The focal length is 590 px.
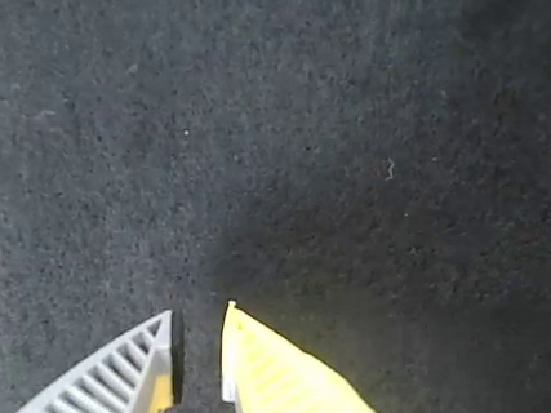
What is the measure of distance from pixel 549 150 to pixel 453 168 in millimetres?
21

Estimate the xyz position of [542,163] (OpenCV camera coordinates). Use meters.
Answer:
(0.058, -0.009, 0.139)

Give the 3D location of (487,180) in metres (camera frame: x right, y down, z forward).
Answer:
(0.047, -0.006, 0.138)

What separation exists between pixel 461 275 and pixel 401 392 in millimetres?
32

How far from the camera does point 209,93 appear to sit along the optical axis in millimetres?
131

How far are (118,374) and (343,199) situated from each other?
0.209 ft

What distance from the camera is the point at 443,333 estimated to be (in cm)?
14.3

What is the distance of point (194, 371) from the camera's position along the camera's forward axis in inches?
5.49

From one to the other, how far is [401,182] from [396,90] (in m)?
0.020

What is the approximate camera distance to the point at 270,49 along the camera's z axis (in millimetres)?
130

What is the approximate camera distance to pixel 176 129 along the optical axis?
0.131 meters

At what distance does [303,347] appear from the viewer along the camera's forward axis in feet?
0.462

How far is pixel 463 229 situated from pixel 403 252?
0.047ft

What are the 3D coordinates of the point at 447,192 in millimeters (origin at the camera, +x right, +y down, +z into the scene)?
(38, -3, 138)

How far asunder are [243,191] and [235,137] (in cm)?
1.2

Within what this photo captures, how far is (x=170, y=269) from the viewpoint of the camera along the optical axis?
135mm

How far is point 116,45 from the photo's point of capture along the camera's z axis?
12.8 centimetres

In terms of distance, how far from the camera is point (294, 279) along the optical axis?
0.453 feet
